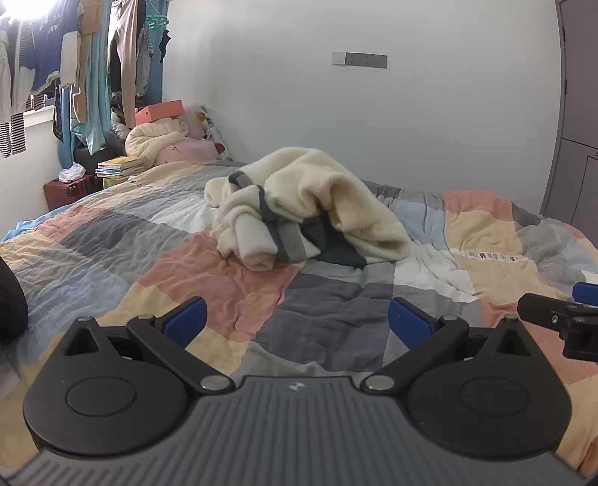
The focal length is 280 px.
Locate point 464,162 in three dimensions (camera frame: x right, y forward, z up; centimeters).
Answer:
(104.8, 155.5, 45.7)

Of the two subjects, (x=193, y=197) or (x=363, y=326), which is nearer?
(x=363, y=326)

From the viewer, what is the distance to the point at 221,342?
0.31 meters

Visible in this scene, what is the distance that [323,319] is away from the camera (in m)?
0.34

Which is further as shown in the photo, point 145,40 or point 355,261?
point 145,40

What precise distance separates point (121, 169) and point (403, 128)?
68.80 inches

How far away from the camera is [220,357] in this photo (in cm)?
29.1

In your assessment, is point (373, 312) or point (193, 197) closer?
point (373, 312)

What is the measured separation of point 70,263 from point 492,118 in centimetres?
208.1

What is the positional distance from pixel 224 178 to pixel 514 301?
693 mm

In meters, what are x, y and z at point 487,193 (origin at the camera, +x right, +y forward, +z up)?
(0.583, 0.731, 0.127)

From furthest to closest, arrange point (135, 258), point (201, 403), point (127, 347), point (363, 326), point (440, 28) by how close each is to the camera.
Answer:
point (440, 28), point (135, 258), point (363, 326), point (127, 347), point (201, 403)

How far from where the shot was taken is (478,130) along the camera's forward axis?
1.44 m

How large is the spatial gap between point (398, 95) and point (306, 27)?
0.75 m

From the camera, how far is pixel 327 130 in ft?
5.78

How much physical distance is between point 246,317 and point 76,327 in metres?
0.31

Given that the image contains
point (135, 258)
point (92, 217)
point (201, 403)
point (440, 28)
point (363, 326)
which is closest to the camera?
point (201, 403)

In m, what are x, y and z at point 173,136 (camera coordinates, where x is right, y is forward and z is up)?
(-0.876, 1.700, 0.666)

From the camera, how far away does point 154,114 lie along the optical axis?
166.6 cm

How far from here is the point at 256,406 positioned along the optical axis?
5.2cm

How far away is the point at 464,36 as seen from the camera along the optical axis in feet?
3.93

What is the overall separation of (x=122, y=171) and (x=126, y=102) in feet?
1.38

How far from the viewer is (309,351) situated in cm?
30.5
